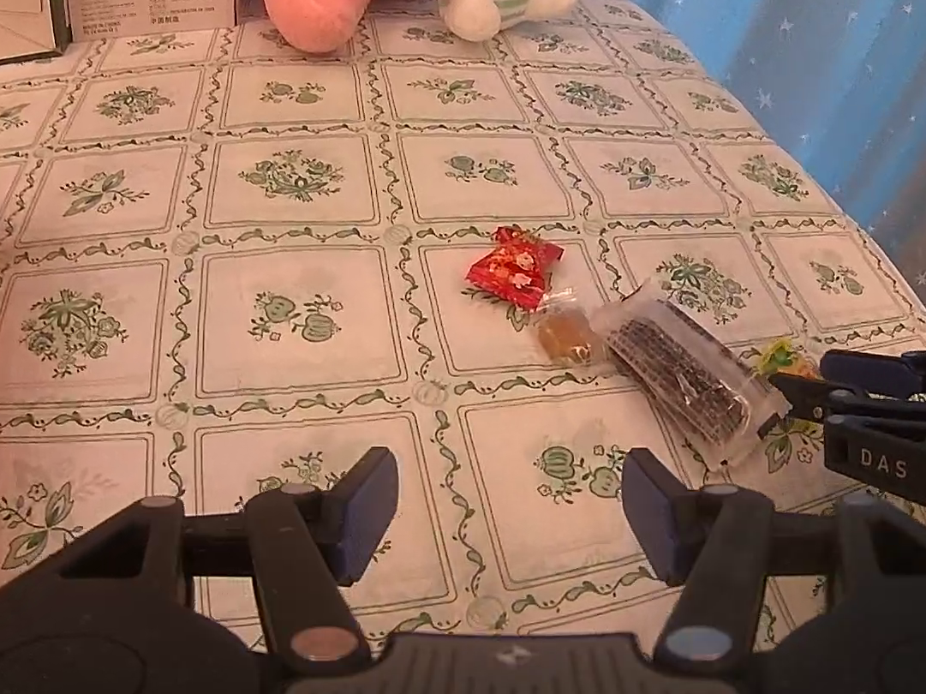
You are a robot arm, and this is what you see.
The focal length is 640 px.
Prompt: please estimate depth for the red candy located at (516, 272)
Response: That's 284 millimeters.

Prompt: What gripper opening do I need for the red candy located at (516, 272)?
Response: Looks like 28 millimeters.

